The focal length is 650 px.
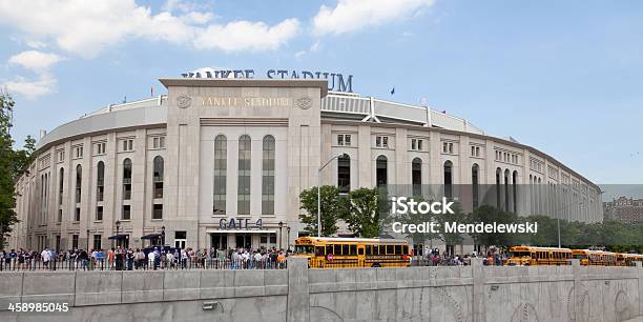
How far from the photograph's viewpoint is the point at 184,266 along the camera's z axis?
3681 centimetres

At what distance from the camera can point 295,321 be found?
28.2 metres

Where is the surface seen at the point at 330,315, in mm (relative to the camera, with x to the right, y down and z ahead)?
(413, 7123, 30125)

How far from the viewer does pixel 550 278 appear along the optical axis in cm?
4956

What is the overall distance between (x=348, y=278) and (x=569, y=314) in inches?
1118

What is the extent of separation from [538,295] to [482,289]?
9033 millimetres

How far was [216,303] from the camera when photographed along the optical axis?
82.5 feet

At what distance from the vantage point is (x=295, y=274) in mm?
28500

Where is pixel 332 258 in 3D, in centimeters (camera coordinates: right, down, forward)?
(78, 688, 4606)

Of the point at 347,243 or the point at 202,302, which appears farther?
the point at 347,243

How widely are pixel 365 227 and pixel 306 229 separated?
6.52 metres

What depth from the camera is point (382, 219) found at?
69.1m

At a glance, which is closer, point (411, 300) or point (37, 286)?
point (37, 286)

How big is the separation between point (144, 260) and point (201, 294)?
1458cm

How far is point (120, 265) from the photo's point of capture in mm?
29312

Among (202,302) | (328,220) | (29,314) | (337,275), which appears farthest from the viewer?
(328,220)

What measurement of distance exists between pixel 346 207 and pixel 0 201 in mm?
33483

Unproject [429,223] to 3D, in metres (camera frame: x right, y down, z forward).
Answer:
(11.85, 6.88, 71.62)

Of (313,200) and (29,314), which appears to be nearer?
(29,314)

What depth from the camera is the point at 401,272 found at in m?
35.1

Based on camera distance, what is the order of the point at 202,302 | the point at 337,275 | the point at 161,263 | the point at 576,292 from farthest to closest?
the point at 576,292 → the point at 161,263 → the point at 337,275 → the point at 202,302

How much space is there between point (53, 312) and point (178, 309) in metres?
4.65

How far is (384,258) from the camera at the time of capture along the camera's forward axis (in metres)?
48.6
